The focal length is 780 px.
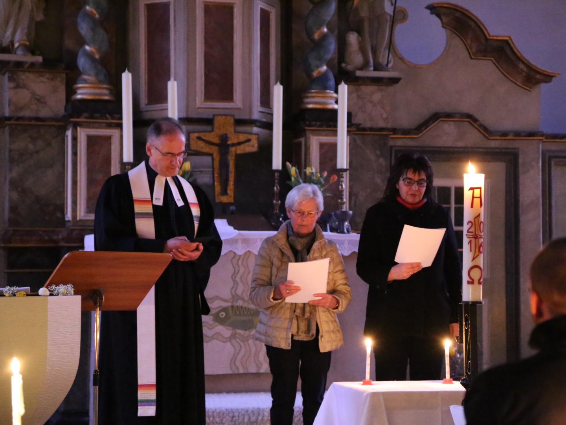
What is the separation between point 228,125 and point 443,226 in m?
2.55

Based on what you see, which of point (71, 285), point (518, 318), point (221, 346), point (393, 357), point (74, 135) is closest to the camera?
point (71, 285)

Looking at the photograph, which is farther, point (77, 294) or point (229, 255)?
point (229, 255)

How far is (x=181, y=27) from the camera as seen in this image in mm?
6429

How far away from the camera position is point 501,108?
788 centimetres

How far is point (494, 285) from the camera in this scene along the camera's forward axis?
25.8 ft

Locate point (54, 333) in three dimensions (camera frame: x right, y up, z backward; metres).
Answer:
(-0.92, -0.49, -3.16)

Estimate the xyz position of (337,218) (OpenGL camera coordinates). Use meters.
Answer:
(0.42, -0.05, -5.98)

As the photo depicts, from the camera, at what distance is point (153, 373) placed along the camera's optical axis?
379 centimetres

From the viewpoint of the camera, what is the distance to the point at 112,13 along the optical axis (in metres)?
6.76

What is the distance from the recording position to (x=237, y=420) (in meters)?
4.93

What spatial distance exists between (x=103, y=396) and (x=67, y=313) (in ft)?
2.70

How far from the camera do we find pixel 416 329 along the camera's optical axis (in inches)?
150

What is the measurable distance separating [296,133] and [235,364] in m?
2.34

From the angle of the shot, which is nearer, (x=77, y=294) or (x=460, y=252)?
(x=77, y=294)

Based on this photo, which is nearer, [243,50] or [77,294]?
[77,294]

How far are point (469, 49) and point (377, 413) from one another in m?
5.76

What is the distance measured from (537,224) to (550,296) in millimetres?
6584

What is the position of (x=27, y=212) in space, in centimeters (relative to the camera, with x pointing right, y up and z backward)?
(-211, 0, -648)

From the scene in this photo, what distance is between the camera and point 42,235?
636 centimetres

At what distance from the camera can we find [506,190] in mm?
7887

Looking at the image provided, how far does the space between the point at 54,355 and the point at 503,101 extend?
593cm

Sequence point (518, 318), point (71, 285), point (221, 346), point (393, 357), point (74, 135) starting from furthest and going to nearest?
point (518, 318) > point (74, 135) > point (221, 346) > point (393, 357) > point (71, 285)
